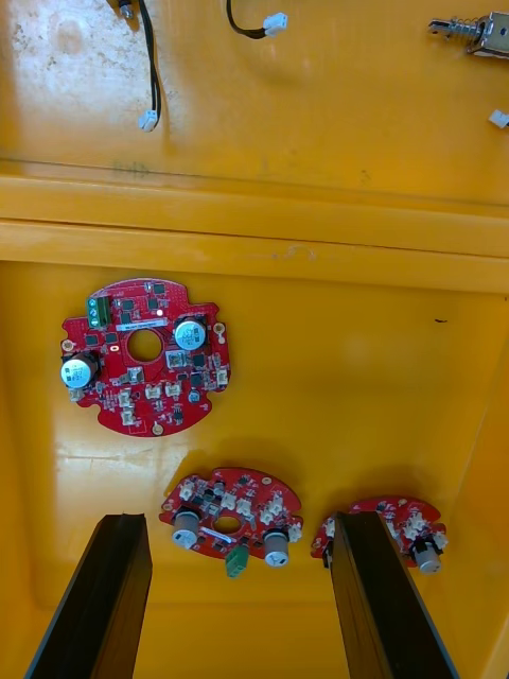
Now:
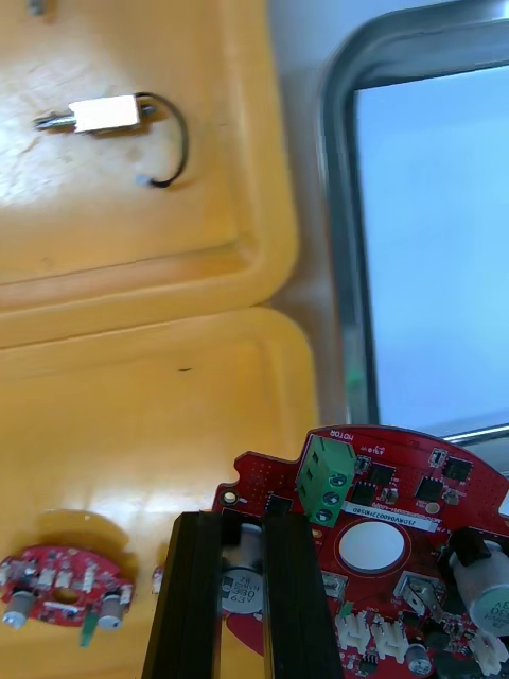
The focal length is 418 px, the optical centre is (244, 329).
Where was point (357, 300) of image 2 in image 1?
out of view
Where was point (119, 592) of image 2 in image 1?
[285, 530]
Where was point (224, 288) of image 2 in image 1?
out of view
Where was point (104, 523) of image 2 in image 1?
[292, 459]
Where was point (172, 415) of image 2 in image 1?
[407, 363]
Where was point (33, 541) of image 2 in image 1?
[213, 463]
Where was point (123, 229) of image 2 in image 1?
[451, 164]
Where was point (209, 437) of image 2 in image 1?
[429, 393]
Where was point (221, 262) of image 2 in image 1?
out of view
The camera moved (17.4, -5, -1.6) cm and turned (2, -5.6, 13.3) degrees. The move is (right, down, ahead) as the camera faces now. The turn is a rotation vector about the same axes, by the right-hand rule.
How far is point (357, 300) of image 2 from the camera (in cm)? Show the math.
In image 1: out of view, so can't triangulate
Estimated depth ≈ 23.3 cm
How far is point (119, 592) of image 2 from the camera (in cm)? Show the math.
In image 1: (285, 530)
Lens distortion: small
Without the rotation = (285, 530) rotated by (-2, 5.6, -13.3) degrees = (376, 532)
Parallax in x = 376 - 119 = 257 px
Pixels from centre = 376 - 244 = 132 px
Depth = (focal length * move right - pixels from centre * move ahead) / parallax = (418 * 17.4 - 132 * (-1.6)) / 257 = (7273.2 - (-211.2)) / 257 = 7484.4 / 257 = 29.1 cm
